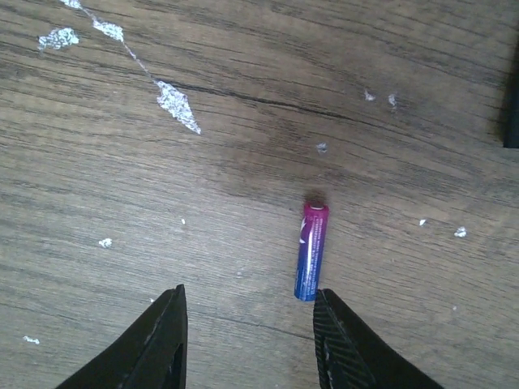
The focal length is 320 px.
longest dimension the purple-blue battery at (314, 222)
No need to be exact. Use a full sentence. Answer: The estimated length of the purple-blue battery at (314, 222) is 4 centimeters.
